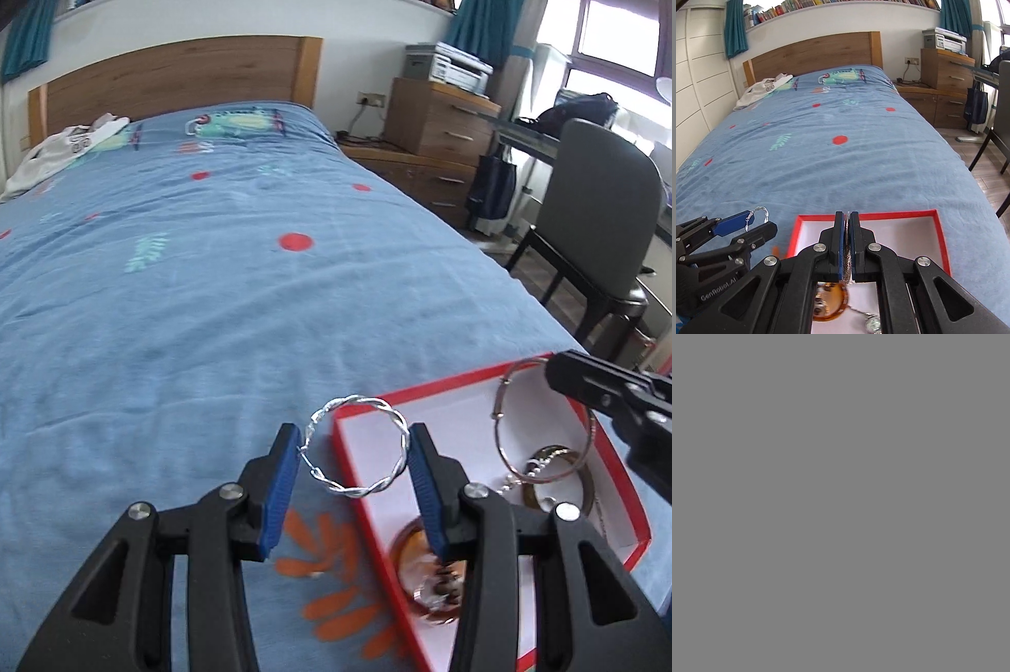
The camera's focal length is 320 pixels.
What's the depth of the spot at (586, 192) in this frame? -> Roughly 629 millimeters.
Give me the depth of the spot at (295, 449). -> 111 millimeters or so.
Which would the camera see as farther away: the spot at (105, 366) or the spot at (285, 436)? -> Farther: the spot at (105, 366)
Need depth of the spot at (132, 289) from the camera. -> The spot at (132, 289) sits about 298 millimeters away.
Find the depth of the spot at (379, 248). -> Estimated at 404 millimeters.
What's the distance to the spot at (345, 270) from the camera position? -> Roughly 356 millimeters from the viewpoint.
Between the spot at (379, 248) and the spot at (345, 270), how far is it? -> Estimated: 77 millimeters.
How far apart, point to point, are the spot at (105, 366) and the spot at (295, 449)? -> Estimated: 218 millimeters.
